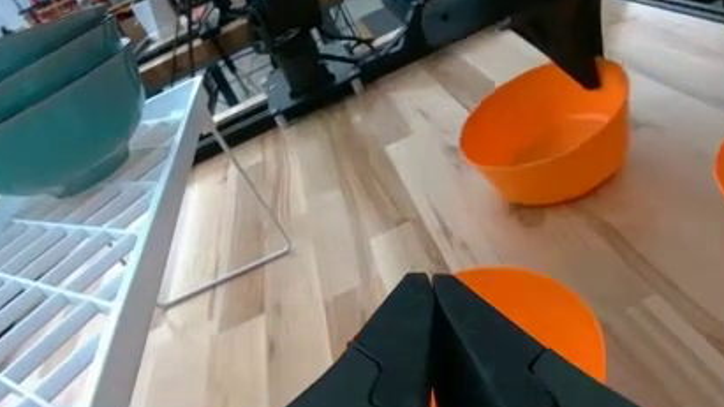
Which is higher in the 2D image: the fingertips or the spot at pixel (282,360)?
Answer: the fingertips
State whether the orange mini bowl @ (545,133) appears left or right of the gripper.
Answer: right
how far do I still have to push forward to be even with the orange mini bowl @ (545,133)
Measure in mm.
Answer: 343
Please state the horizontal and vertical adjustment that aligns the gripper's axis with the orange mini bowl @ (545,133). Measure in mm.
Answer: right: 112 and down: 43
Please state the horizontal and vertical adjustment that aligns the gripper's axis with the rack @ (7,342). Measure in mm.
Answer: left: 141 and down: 56
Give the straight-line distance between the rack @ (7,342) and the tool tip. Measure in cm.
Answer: 16.7
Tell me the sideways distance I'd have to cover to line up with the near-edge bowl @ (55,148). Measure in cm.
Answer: left: 17.0
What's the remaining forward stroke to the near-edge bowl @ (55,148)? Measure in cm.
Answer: 16.8
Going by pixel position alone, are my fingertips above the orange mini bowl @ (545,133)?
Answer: no
